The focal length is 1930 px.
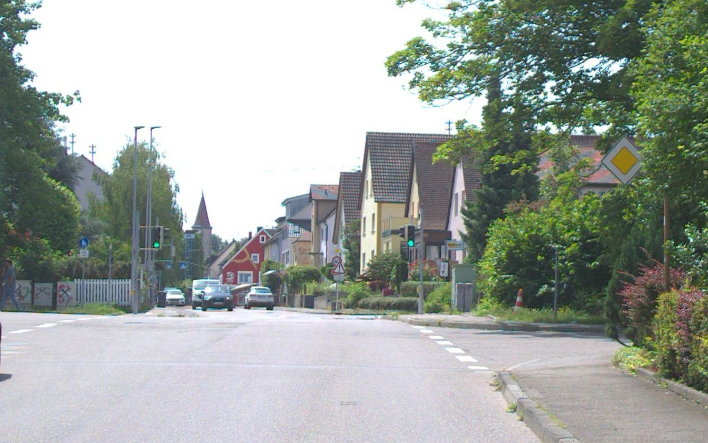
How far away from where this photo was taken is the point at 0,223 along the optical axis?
6404cm

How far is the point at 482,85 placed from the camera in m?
45.4

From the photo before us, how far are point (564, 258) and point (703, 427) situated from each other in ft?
121

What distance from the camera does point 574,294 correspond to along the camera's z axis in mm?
51289

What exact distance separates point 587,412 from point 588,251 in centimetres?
3435

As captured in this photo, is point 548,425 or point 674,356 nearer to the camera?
point 548,425

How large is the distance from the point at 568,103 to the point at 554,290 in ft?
22.0

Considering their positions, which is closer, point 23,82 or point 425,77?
point 425,77

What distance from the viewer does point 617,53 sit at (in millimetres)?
47399

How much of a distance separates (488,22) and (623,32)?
8.87 meters

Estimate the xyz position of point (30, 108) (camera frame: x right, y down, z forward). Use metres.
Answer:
(-11.15, -3.88, 66.61)

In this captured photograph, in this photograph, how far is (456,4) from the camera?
4479cm

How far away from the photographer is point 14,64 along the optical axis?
63.6 m

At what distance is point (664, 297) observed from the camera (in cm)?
2197

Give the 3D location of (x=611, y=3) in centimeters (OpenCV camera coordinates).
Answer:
(575, -484, 4322)

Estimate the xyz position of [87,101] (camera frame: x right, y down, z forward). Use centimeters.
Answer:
(-918, -410, 6655)

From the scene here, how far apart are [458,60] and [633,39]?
5.17m

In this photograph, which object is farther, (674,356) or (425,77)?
(425,77)

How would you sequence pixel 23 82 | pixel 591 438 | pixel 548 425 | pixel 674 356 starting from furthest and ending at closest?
1. pixel 23 82
2. pixel 674 356
3. pixel 548 425
4. pixel 591 438

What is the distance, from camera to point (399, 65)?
44.0 m

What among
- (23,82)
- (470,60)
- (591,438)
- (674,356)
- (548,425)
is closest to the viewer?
(591,438)

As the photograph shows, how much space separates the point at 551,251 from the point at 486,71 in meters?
9.68

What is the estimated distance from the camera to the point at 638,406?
16893mm
